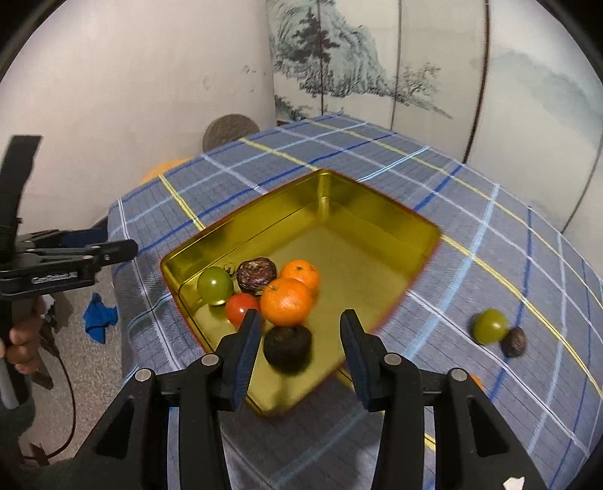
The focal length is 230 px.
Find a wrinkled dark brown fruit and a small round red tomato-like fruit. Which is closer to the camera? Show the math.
Wrinkled dark brown fruit: at (254, 274), depth ≈ 21.1 cm
Small round red tomato-like fruit: at (237, 305), depth ≈ 18.6 cm
Comparison: 18.6 < 21.1
Closer to the camera: small round red tomato-like fruit
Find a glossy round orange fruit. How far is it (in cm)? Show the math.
Position in the image: (285, 302)
Endpoints: (263, 292), (309, 312)
Span in pixels = √((309 - 263)² + (312 - 292)²) = 50 px
Real span ≈ 3.8 cm
Depth = focal length · real span / span in pixels = 230 · 3.8 / 50 = 17.5 cm
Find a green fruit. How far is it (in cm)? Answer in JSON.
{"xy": [214, 283], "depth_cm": 19.7}
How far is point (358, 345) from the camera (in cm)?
8.5
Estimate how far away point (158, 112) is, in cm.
108.8
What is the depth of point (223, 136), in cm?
142.4
